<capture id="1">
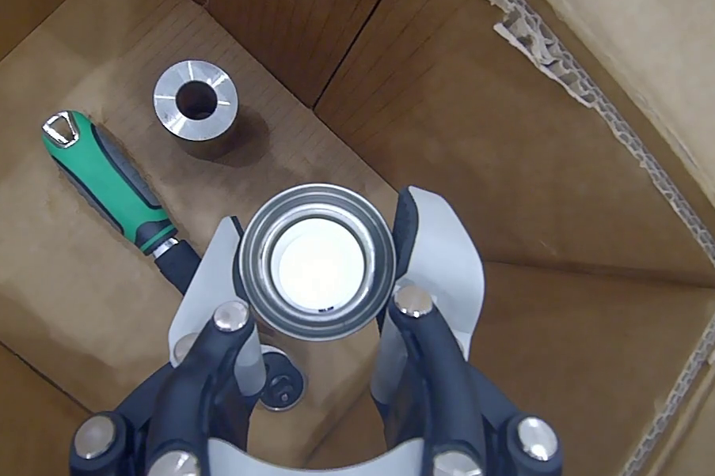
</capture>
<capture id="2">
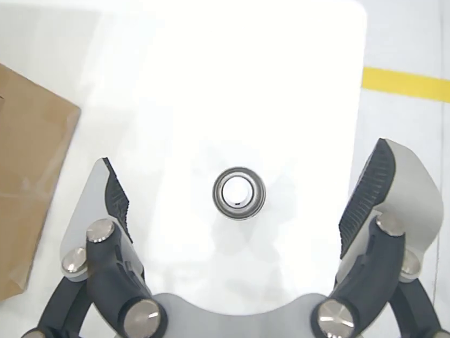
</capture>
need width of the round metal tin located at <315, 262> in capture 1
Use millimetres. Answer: 38
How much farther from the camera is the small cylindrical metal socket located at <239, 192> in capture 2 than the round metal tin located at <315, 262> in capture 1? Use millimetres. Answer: 104
